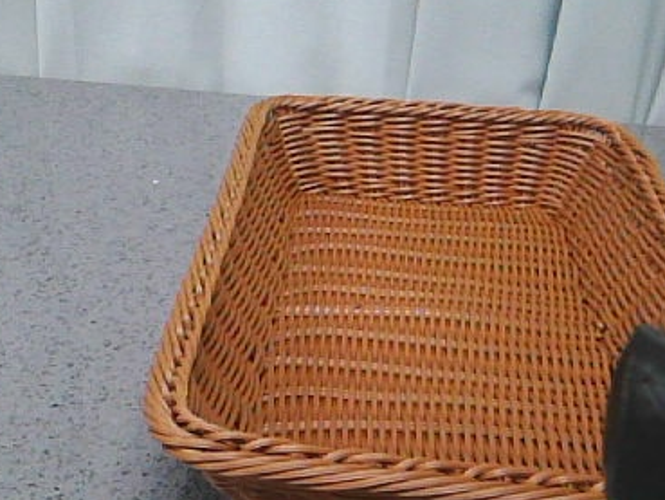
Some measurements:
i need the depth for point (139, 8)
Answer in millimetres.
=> I'd estimate 731 mm.
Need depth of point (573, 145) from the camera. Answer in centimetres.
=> Around 56.8 cm.
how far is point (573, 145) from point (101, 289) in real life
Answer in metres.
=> Around 0.307 m, point to point.
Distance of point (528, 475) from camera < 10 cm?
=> no
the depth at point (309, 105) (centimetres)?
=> Close to 57.0 cm.
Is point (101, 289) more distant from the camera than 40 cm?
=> yes
